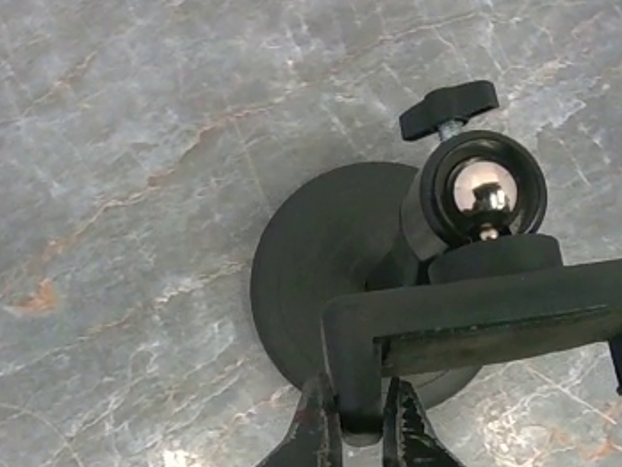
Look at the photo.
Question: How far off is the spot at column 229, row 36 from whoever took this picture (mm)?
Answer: The camera sees the spot at column 229, row 36 at a depth of 332 mm.

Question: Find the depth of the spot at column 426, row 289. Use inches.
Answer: Looking through the camera, the spot at column 426, row 289 is about 4.8 in away.

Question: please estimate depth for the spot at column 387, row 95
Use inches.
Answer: Measured from the camera, the spot at column 387, row 95 is 13.0 in away.

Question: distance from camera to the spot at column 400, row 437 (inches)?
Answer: The distance from the camera to the spot at column 400, row 437 is 4.2 in.

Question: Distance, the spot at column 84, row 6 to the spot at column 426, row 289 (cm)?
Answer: The segment joining the spot at column 84, row 6 and the spot at column 426, row 289 has a length of 26.4 cm.

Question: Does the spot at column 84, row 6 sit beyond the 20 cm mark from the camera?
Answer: Yes

